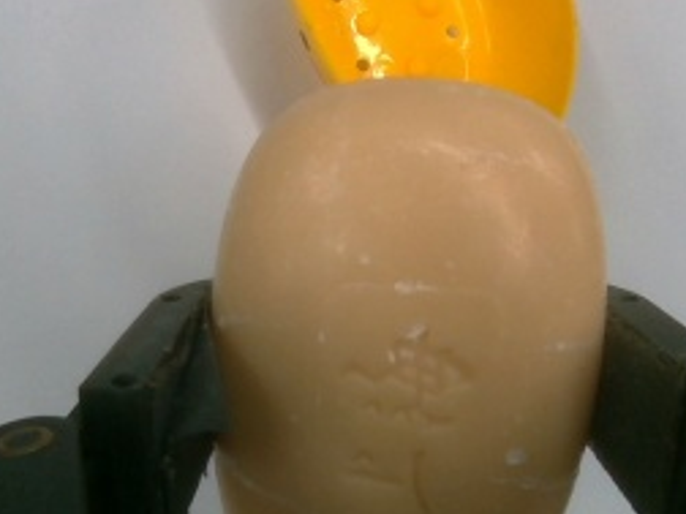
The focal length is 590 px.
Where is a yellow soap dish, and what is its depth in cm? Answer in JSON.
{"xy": [445, 17], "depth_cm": 18.2}
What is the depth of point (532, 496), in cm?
8.3
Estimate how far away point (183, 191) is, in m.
0.196
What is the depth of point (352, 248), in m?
0.077
